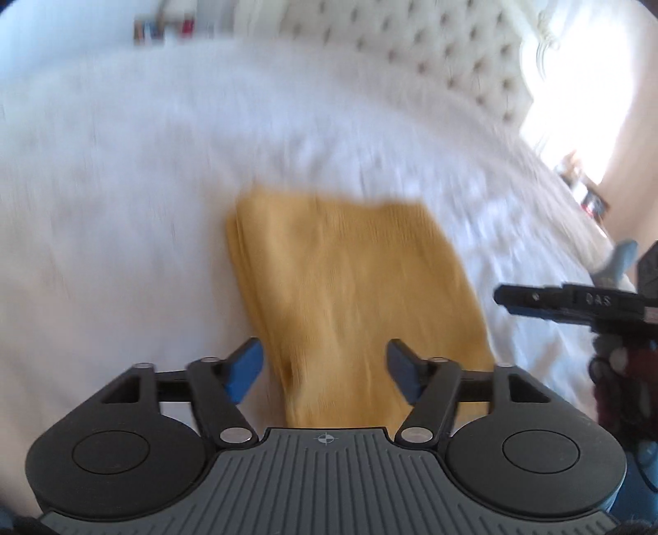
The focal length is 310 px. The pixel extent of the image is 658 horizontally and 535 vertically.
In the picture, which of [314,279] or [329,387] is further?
[314,279]

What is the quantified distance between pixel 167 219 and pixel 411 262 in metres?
0.206

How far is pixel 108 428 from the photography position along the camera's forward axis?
5.3 cm

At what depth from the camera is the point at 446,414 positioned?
6.7 centimetres

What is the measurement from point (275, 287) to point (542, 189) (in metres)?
0.944

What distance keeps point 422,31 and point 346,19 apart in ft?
1.123

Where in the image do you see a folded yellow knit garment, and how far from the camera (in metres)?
[354, 296], 0.207 metres

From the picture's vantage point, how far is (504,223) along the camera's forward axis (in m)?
0.456

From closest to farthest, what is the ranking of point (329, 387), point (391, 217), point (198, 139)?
1. point (329, 387)
2. point (391, 217)
3. point (198, 139)

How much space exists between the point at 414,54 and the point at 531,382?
4.788 feet

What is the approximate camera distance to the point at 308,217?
0.805 ft

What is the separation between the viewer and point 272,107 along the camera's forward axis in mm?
465

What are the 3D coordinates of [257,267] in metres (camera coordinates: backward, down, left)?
(-0.199, -0.005, 0.045)

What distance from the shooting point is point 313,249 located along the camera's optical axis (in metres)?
0.223

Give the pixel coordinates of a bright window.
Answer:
(584, 95)

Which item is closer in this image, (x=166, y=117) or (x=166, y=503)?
(x=166, y=503)

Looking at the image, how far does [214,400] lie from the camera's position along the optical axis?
0.073 meters

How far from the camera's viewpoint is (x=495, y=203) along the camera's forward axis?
0.509 m

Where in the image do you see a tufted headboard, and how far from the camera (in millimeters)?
[444,54], 1026 millimeters

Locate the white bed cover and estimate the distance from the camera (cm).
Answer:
(123, 185), 23.1 cm

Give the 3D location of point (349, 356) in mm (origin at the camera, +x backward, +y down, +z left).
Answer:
(-177, 48, -14)
